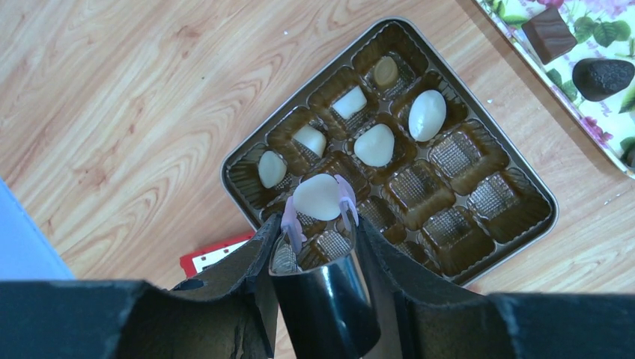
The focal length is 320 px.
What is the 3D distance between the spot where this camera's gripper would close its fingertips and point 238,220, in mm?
190

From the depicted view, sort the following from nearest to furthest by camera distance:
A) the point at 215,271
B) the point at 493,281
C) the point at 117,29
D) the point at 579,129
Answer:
the point at 215,271
the point at 579,129
the point at 493,281
the point at 117,29

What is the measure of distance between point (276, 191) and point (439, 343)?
242 millimetres

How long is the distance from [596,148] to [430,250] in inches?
5.90

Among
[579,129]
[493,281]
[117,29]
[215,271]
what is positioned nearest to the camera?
[215,271]

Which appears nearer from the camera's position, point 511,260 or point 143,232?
point 511,260

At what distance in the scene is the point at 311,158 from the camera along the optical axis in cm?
26.9

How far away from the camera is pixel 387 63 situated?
0.257m

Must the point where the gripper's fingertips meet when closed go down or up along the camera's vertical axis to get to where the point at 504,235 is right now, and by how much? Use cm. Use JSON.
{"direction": "down", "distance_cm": 2.0}

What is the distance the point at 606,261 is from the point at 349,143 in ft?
0.745

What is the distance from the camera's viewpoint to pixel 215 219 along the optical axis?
325 millimetres

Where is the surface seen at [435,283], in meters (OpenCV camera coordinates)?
(0.026, 0.024, 0.076)

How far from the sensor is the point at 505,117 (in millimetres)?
260

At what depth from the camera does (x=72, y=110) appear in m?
0.346

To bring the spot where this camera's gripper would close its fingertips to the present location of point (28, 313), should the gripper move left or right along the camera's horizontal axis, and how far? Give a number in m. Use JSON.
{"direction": "left", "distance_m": 0.028}

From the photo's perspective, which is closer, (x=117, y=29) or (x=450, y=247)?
(x=450, y=247)

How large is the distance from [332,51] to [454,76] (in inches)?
4.49

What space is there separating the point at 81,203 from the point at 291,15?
306 mm

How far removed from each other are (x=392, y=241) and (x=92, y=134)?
1.083 feet

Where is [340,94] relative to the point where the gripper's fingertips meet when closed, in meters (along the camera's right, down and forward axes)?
(0.015, -0.087, 0.105)

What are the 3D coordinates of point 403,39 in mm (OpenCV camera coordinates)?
(57, -102, 230)

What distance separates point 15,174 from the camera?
1.223 ft

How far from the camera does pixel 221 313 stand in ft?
0.146

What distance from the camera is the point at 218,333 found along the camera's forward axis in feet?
0.161

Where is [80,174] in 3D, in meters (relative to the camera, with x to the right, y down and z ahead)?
(-0.268, -0.009, 0.354)

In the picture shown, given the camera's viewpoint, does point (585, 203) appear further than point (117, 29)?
No

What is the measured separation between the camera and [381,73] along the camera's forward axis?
0.847 ft
